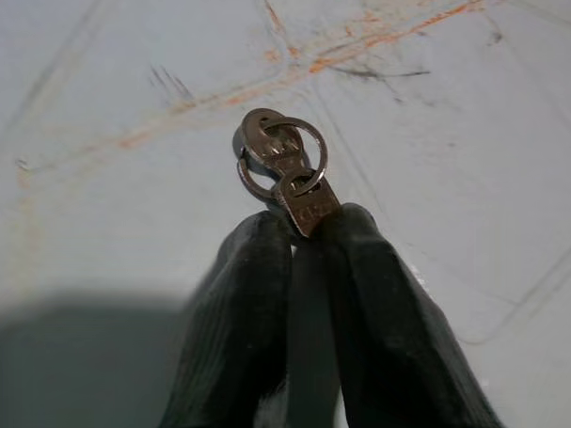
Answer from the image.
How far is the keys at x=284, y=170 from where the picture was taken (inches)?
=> around 4.5 inches
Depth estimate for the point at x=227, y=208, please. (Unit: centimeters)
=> around 10.3 centimeters
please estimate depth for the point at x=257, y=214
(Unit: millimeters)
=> around 105 millimeters
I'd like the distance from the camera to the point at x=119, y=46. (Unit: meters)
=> around 0.114 meters
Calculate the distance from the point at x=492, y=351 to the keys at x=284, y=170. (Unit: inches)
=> around 3.1 inches
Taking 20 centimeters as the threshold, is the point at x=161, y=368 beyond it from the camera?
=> no
